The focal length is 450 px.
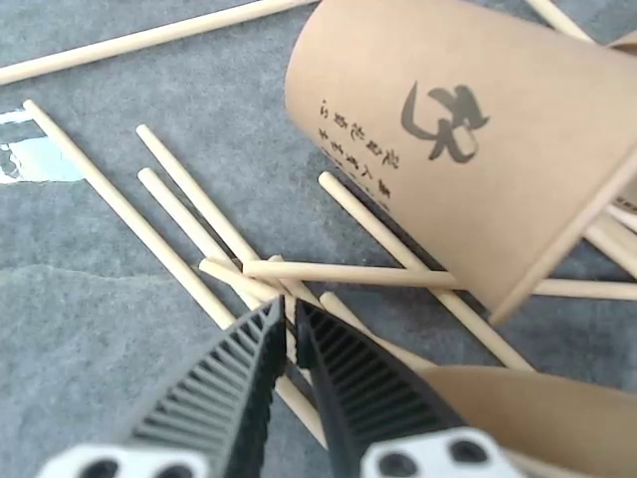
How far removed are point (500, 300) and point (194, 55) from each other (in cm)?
14.4

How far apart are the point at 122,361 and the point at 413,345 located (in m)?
0.093

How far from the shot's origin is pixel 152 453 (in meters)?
0.068

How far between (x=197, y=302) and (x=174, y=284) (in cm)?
1.0

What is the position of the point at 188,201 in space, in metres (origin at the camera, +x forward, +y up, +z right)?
(0.158, 0.013, -0.045)

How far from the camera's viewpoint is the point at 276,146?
163mm

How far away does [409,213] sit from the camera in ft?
0.346

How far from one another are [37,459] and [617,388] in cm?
18.1

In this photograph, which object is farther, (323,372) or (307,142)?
(307,142)

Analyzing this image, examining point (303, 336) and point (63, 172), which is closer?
point (303, 336)

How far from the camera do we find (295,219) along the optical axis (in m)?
0.156

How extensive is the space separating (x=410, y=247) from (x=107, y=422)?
112 mm

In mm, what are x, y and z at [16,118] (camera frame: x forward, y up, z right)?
(167, 45, -112)

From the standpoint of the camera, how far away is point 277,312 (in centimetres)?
11.5

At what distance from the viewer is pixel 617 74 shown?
78 millimetres

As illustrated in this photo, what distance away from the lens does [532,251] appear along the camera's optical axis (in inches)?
3.28

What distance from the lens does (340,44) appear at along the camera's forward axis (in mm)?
109

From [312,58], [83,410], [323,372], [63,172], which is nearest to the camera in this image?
[323,372]

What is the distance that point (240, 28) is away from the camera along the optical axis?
0.176m

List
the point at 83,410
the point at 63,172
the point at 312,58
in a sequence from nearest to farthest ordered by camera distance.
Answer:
the point at 312,58 < the point at 83,410 < the point at 63,172

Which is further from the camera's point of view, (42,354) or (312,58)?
(42,354)

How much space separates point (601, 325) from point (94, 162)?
0.181 metres

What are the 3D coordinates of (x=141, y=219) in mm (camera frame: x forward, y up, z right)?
(154, 7, -60)
